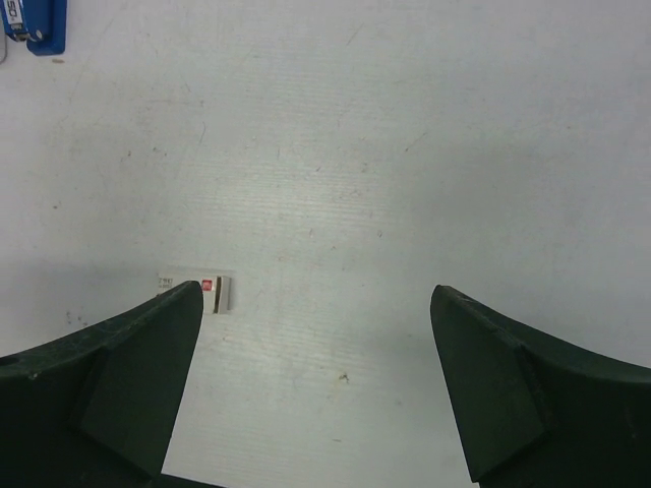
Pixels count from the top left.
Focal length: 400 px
I'd like the distance from the camera to the point at column 285, row 82.

roughly 32.5 cm

How far is the point at column 306, row 56 from the point at column 240, row 420?

roughly 30.0 cm

how far away is the point at column 279, row 145 from the camera in this shot

roughly 32.4 cm

